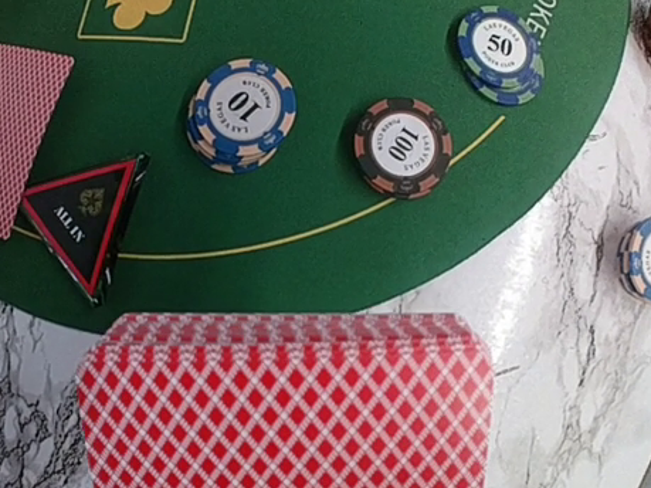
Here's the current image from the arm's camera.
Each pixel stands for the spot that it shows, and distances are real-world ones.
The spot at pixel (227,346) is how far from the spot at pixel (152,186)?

14.9 centimetres

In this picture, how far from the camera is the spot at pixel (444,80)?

19.9 centimetres

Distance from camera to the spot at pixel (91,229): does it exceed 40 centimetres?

no

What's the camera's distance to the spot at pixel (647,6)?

20.4 centimetres

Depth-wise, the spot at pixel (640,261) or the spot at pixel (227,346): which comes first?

the spot at pixel (227,346)

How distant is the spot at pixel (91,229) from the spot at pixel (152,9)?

10.5 centimetres

